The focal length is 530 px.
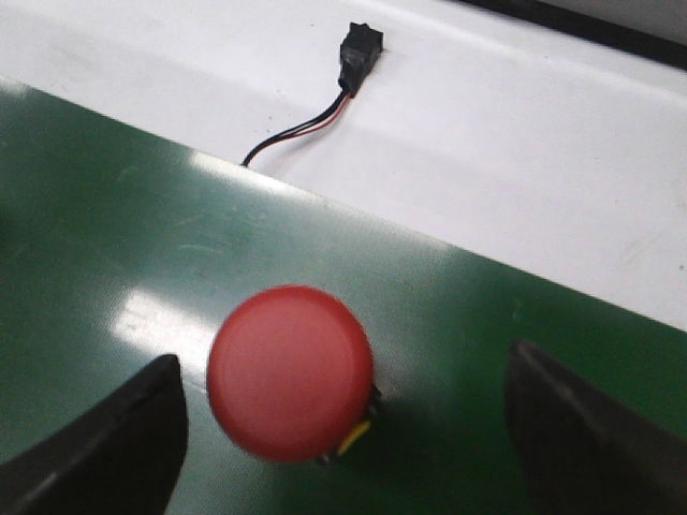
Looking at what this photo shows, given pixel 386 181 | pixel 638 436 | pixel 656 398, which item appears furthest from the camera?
pixel 386 181

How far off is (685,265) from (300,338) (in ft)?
0.785

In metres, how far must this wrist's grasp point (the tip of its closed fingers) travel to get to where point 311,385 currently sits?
0.016

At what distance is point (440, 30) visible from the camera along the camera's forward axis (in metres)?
0.318

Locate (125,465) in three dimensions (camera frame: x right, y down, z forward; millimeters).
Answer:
(-34, 35, 85)

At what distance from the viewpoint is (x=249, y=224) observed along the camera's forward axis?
20.7 cm

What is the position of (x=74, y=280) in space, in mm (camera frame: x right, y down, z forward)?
(-101, 13, 203)

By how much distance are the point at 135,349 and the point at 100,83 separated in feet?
0.624

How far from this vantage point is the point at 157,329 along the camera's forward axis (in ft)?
0.643

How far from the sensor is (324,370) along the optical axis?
105 mm

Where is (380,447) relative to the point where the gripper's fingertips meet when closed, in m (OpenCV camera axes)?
(0.011, 0.037, 0.064)

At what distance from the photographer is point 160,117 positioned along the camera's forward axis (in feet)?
0.996

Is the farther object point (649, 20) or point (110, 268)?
point (649, 20)

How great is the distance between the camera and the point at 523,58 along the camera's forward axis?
0.309m

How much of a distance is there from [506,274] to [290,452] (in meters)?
0.123

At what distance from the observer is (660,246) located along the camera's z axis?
269mm

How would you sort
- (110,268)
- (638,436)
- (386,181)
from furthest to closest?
(386,181) → (110,268) → (638,436)

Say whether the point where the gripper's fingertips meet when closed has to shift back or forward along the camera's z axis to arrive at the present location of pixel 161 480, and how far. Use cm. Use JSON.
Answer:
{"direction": "back", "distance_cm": 1.8}

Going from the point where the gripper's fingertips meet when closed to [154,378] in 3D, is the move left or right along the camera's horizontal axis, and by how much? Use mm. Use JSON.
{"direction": "left", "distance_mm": 37}

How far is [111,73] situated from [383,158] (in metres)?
0.170

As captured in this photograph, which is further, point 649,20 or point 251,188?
point 649,20

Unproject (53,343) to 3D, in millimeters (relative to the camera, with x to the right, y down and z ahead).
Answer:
(-105, 36, 196)

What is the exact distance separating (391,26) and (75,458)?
0.990ft

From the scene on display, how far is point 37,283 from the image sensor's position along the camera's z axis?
0.204 metres

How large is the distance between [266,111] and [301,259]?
0.133 m

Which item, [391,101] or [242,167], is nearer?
[242,167]

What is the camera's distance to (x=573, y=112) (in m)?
0.296
